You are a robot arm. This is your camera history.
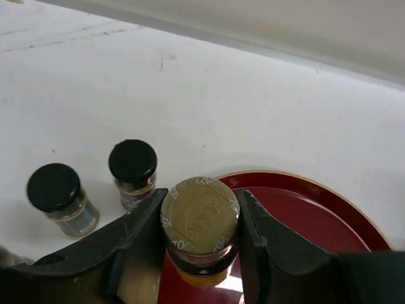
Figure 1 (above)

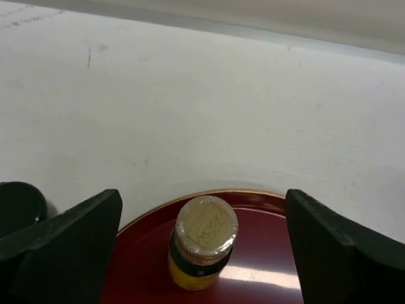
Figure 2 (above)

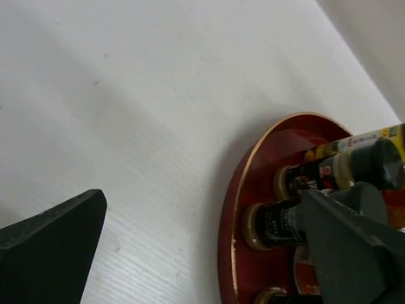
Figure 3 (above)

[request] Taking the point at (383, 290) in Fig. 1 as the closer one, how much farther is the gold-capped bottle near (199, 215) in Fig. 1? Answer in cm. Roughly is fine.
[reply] About 9 centimetres
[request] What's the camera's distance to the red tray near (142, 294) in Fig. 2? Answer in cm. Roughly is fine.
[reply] About 28 centimetres
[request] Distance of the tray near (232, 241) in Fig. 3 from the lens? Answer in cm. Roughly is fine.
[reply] About 24 centimetres
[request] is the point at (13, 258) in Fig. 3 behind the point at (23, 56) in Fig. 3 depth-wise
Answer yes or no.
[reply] No
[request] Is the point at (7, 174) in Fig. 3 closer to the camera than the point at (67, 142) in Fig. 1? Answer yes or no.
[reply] Yes
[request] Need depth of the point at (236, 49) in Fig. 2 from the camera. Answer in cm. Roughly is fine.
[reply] About 39 centimetres
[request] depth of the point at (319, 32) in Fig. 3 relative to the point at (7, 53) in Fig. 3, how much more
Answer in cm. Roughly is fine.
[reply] About 27 centimetres
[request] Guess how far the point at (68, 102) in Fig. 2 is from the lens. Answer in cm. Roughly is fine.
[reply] About 35 centimetres
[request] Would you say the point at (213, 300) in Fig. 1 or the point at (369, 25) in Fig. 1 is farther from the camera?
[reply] The point at (369, 25) in Fig. 1
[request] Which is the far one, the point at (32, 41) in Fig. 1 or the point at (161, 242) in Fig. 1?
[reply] The point at (32, 41) in Fig. 1
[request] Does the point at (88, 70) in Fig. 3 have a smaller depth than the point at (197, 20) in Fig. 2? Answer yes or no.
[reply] Yes
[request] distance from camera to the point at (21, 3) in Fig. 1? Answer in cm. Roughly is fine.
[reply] About 49 centimetres
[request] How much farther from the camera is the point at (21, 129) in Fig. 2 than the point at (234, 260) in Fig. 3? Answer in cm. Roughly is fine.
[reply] 9 centimetres
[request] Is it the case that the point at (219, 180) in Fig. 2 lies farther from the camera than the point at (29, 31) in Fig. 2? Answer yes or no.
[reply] No
